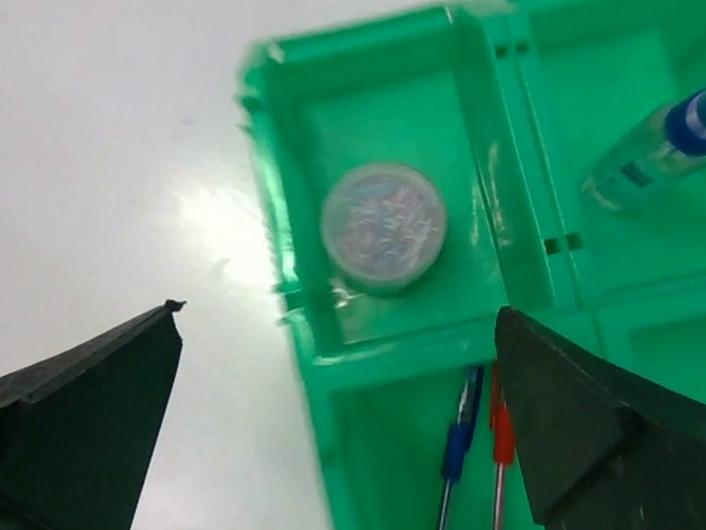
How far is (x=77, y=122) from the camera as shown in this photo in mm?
329

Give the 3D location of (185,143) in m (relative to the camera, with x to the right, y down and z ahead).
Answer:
(-0.097, -0.071, 0.324)

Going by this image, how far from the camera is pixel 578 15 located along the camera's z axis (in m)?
0.290

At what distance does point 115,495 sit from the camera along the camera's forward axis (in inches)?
4.44

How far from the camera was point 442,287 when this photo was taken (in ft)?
0.999

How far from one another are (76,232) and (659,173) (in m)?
0.303

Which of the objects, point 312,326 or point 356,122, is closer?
point 312,326

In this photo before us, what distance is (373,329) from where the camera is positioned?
1.003 feet

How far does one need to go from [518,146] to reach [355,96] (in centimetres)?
11.8

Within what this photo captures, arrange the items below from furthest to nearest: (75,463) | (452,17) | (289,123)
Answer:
(289,123)
(452,17)
(75,463)

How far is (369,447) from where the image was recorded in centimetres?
29.5

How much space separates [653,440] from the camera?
2.77 inches

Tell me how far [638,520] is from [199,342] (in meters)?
0.268

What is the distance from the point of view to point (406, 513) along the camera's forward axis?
0.957 ft

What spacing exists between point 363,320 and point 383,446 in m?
0.066

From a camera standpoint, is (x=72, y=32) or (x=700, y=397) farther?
(x=72, y=32)

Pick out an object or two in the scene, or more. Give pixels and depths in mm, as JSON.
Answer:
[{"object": "tray", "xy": [273, 196], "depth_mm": 239}]

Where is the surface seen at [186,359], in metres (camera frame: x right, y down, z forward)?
(-0.092, 0.052, 0.311)
